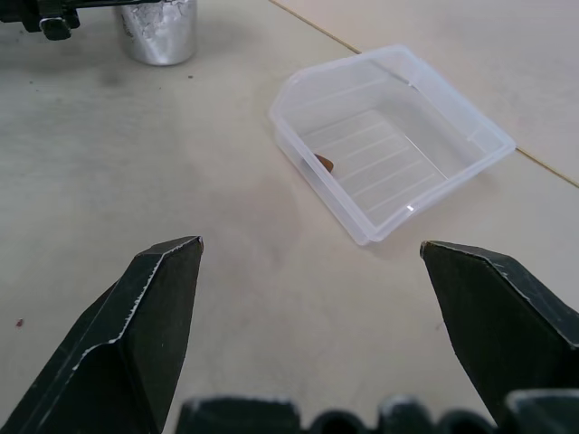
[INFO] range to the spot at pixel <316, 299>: 17 centimetres
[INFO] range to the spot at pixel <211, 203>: 19 centimetres
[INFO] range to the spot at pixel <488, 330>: 7 centimetres
